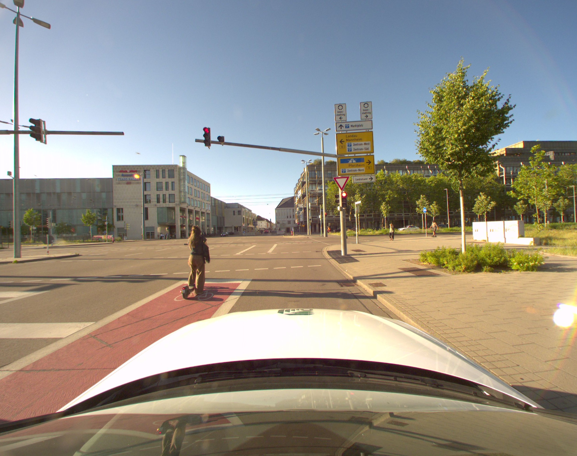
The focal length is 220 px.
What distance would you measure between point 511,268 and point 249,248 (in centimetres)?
1396

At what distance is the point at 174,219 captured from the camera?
65.8 meters

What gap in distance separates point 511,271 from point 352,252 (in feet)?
22.4

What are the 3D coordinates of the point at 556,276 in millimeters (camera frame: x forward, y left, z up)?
(5085, -6223, -1154)

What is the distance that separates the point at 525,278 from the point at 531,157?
66.4ft

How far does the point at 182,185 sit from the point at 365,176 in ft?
207

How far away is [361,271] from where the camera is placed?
7.18 m

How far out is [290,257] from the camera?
10957 millimetres

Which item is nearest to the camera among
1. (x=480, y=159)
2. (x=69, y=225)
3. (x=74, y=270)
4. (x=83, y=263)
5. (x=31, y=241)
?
(x=480, y=159)

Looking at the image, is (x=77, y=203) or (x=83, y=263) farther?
(x=77, y=203)

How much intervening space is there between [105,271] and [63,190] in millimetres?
76646

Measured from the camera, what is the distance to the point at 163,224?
61.7 meters

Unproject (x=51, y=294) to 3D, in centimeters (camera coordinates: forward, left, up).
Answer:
(525, 587, -162)

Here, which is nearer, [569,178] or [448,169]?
[448,169]

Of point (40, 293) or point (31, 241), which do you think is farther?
point (31, 241)

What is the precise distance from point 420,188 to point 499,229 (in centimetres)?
5418

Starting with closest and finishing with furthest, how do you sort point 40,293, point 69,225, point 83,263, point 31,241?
point 40,293, point 83,263, point 31,241, point 69,225

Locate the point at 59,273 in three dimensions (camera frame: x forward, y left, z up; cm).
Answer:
(787, 848, -167)

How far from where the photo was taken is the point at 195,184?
74.4 meters

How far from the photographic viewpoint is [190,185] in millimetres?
70495

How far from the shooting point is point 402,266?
740cm

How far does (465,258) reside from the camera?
6.37 meters

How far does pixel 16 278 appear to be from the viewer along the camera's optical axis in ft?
22.9
